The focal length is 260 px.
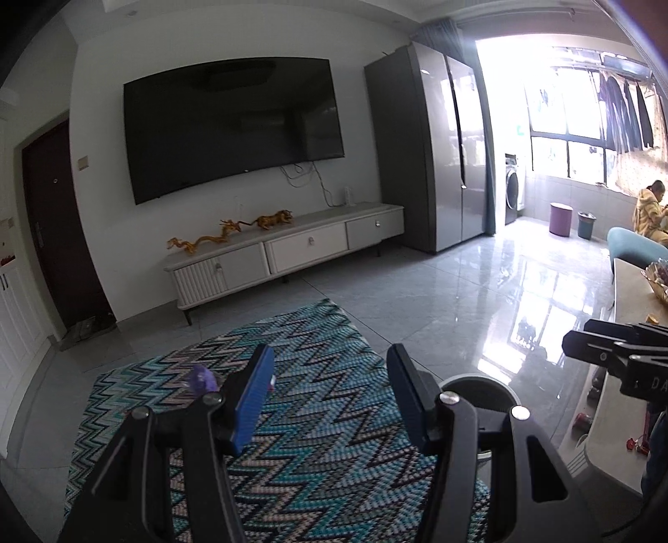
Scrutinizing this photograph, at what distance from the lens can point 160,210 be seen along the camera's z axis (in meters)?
1.338

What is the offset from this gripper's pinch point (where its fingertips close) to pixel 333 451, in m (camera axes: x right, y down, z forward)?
(0.004, 0.165, 0.122)

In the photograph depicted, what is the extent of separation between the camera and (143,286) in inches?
55.95

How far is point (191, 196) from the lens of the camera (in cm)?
142.1

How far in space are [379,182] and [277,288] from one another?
129.9 centimetres

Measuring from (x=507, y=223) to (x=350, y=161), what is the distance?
81.85 inches

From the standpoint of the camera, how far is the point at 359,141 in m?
1.933

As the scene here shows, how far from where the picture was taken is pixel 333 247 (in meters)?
1.808

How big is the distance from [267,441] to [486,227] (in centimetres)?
270.8

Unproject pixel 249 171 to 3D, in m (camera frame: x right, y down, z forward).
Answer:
(-0.543, -0.729, 1.552)

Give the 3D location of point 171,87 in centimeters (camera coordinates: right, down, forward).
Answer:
(-101.7, -123.5, 104.8)

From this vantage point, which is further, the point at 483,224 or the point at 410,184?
the point at 483,224

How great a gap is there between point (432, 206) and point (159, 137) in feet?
6.456

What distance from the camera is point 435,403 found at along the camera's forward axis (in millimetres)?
77

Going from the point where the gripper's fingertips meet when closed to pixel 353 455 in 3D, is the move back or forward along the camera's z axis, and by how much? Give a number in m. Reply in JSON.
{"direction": "forward", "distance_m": 0.114}

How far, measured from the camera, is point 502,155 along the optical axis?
201.2cm

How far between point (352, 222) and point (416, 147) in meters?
0.774

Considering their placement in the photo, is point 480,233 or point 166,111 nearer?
point 166,111

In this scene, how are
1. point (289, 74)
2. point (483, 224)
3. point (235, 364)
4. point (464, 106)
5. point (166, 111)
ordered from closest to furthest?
point (235, 364), point (166, 111), point (289, 74), point (464, 106), point (483, 224)

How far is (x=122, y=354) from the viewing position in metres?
1.172

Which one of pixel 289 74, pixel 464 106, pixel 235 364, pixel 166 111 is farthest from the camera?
pixel 464 106

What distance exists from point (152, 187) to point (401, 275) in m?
1.743

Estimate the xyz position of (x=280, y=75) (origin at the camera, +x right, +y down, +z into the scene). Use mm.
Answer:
(-359, -1468, 1375)

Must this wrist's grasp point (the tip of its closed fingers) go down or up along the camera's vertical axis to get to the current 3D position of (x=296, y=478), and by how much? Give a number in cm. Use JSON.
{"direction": "down", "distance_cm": 18.6}

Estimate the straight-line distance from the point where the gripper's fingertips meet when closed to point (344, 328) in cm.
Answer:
34.1

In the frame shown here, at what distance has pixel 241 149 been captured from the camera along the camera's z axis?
1.465 meters

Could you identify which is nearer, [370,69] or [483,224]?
[370,69]
